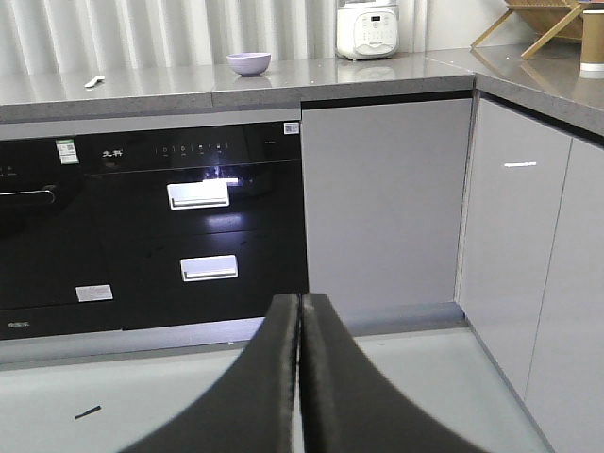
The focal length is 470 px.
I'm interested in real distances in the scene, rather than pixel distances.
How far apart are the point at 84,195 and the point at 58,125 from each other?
19.7 centimetres

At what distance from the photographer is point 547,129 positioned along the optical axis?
0.936 metres

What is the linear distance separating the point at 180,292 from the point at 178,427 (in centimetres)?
143.1

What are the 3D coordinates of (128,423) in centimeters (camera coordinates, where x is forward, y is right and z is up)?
(127.4, -46.6, -57.2)

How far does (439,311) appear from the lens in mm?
1538

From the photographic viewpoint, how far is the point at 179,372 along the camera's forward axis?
4.735ft

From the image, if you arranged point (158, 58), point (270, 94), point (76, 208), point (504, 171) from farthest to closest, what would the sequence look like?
point (158, 58) > point (76, 208) > point (270, 94) > point (504, 171)

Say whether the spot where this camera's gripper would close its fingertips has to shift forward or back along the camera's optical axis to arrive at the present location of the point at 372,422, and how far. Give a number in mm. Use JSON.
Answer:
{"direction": "back", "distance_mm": 55}

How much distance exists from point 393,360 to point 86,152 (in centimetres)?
105.3

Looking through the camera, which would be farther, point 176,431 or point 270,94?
point 270,94

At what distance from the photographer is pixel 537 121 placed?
975mm

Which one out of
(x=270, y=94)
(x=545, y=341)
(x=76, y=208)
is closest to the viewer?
(x=545, y=341)

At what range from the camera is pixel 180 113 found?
1213 millimetres

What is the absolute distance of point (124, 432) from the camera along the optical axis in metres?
1.249

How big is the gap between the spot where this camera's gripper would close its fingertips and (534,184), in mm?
1009

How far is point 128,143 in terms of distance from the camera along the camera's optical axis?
1.235 metres

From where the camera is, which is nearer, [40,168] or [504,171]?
[504,171]

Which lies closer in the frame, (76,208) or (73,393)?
(76,208)

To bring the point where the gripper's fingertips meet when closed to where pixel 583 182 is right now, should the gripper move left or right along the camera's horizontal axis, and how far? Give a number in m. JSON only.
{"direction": "right", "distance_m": 0.499}

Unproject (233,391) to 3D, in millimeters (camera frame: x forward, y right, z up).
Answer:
(74, -11, -28)

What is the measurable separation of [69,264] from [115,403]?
1.370ft

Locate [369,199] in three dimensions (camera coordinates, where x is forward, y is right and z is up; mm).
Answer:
(1348, 194, 34)

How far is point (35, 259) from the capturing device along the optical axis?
4.404 feet

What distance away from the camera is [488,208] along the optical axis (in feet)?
4.011

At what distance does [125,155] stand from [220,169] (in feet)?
0.820

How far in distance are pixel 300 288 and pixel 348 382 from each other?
1.397m

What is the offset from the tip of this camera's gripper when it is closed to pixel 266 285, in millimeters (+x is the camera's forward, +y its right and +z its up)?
(1326, -109, -199)
